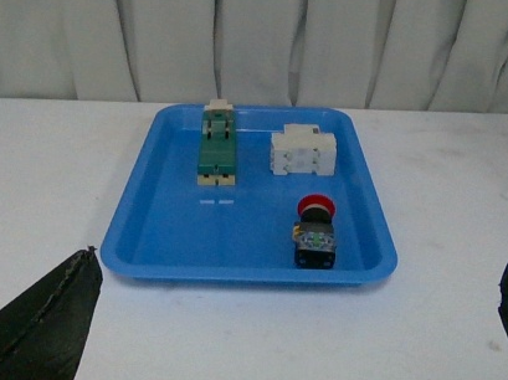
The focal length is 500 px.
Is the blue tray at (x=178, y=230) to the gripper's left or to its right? left
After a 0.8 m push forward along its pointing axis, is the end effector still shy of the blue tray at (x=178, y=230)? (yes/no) no
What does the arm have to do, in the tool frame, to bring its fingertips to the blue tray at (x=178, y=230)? left 0.080 m, then down 0.259 m, then forward 0.325 m
